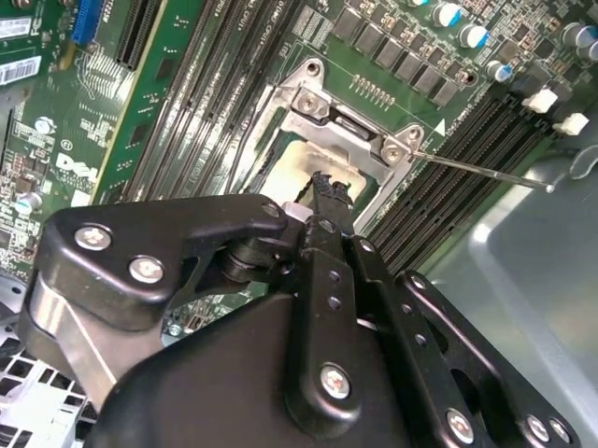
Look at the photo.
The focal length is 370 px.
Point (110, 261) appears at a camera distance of 66 millimetres.
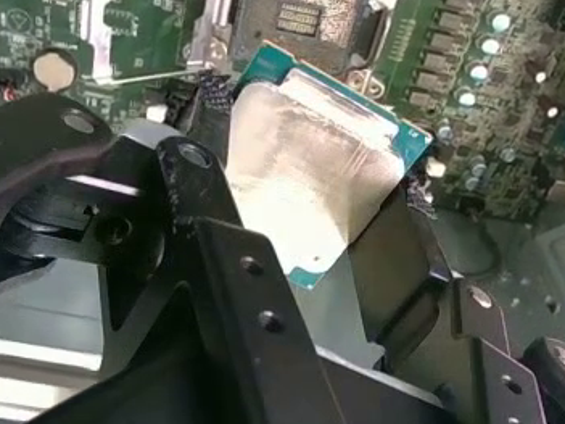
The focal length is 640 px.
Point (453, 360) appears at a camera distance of 102 millimetres.
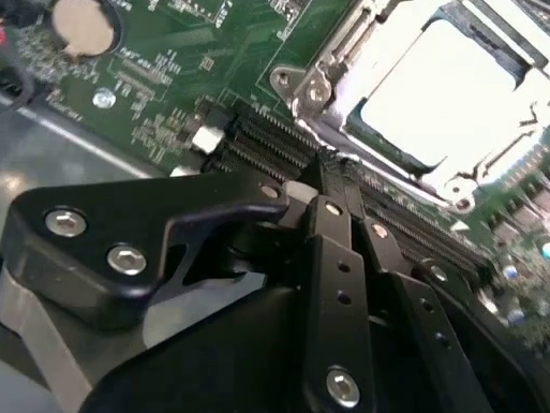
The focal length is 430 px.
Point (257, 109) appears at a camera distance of 164 millimetres.
